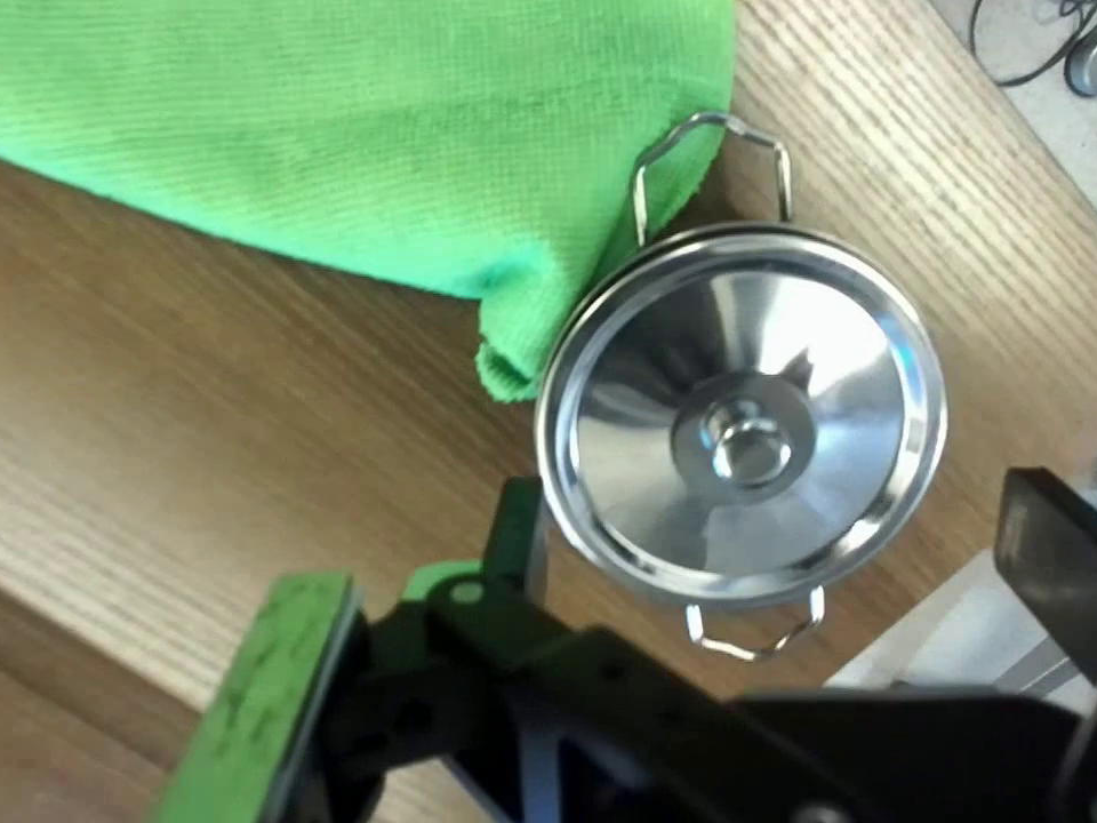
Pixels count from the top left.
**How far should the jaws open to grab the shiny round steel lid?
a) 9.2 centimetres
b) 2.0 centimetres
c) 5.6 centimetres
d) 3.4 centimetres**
a

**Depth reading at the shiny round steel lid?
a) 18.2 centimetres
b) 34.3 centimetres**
a

